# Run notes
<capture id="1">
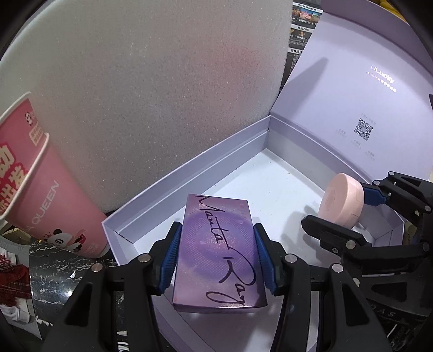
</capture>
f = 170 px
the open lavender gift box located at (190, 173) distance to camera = 6.2 inches.
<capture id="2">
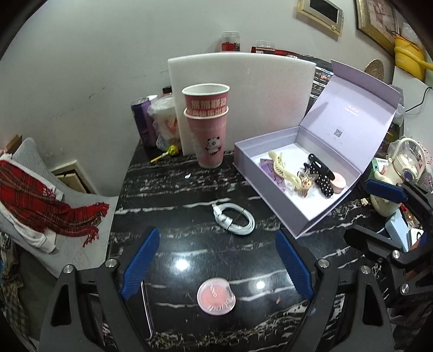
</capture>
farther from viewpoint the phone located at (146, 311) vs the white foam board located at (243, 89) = The white foam board.
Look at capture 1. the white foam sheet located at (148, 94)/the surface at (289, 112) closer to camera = The white foam sheet located at (148, 94).
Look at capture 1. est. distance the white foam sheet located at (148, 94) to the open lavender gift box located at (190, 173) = 3.2 inches.
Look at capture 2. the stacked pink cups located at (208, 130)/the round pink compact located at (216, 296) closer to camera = The round pink compact.
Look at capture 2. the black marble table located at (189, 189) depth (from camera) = 13.5 inches.
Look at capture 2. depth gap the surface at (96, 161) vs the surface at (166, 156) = 8.9 inches.
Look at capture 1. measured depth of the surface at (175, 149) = 6.5 inches.
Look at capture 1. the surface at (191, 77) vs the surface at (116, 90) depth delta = 0.8 inches.
